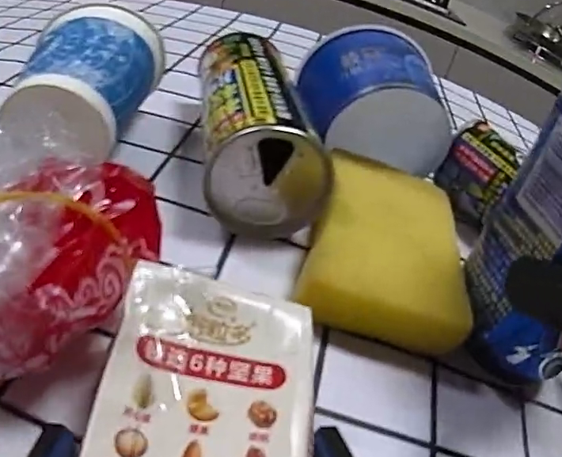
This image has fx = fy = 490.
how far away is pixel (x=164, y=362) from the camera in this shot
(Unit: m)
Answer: Roughly 0.110 meters.
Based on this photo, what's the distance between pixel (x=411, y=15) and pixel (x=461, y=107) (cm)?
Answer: Roughly 117.7 centimeters.
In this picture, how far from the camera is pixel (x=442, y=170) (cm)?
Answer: Roughly 26.7 centimeters.
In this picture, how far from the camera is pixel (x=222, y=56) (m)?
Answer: Roughly 0.249 meters.
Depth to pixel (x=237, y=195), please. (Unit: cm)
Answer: Roughly 19.5 centimeters.
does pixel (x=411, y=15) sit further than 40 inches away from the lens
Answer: Yep.
